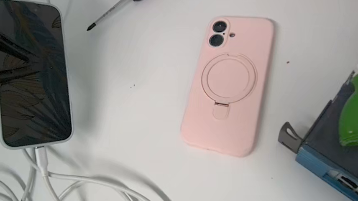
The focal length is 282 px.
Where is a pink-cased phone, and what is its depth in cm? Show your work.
Pixel: (228, 85)
Edges: (214, 150), (240, 17)
Span in the image = sqrt((240 - 214)**2 + (150 - 17)**2) = 136 px
Physical span ~ 15.2 cm
Depth = focal length * physical span / span in the image = 282 * 15.2 / 136 = 31.5 cm
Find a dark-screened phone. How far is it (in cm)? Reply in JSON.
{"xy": [32, 75], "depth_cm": 31.4}
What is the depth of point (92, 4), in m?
0.440
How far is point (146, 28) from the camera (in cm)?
38.4
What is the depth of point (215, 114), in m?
0.297
